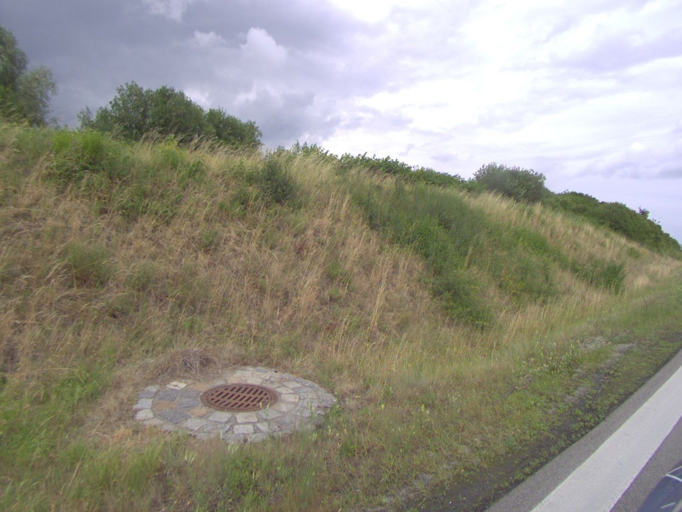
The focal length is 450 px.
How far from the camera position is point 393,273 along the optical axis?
10666 millimetres

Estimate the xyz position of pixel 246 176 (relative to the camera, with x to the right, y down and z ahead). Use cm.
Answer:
(-236, -189, 1110)

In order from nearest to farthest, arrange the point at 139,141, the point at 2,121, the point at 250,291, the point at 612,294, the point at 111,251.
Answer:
the point at 111,251, the point at 250,291, the point at 2,121, the point at 139,141, the point at 612,294

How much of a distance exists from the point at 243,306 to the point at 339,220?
5.25 metres

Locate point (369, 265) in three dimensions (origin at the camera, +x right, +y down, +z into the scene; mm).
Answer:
(648, 215, 10334)

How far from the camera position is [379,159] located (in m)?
29.7

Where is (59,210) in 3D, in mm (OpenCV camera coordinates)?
(-4437, -690, 6893)

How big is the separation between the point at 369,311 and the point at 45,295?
17.8ft

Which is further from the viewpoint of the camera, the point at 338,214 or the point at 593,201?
the point at 593,201

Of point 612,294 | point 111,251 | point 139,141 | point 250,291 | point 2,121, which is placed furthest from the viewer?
point 612,294

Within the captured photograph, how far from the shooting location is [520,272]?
1511 centimetres

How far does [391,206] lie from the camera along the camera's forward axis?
14.2m

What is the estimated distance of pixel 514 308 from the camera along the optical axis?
1215 cm

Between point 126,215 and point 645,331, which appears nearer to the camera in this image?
point 126,215

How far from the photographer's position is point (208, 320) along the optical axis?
6331mm

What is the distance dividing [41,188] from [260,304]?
13.1 feet

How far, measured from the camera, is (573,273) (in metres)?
18.8

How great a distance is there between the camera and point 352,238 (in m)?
10.8

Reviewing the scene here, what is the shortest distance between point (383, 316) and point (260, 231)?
2980 millimetres

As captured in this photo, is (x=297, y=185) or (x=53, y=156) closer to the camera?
(x=53, y=156)

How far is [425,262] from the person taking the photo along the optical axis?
476 inches

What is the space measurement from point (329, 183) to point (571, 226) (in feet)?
74.2

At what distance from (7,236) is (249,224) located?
4225mm
